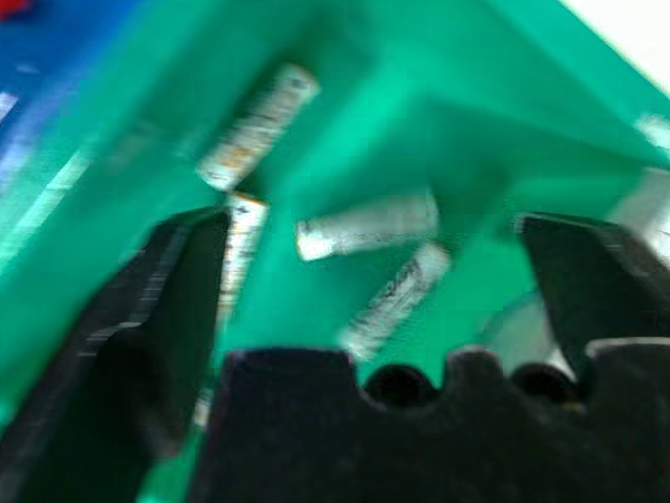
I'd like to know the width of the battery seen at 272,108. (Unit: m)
I'd say 0.015 metres.
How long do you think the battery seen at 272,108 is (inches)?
About 2.1 inches.
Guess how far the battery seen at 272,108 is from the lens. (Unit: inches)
It's roughly 6.6 inches from the lens.
